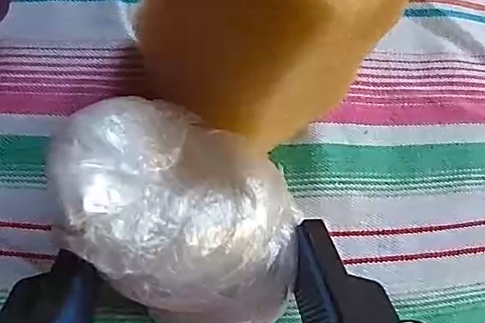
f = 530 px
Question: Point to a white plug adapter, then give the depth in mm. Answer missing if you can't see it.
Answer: missing

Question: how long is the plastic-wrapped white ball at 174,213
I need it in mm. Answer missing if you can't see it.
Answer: Approximately 60 millimetres.

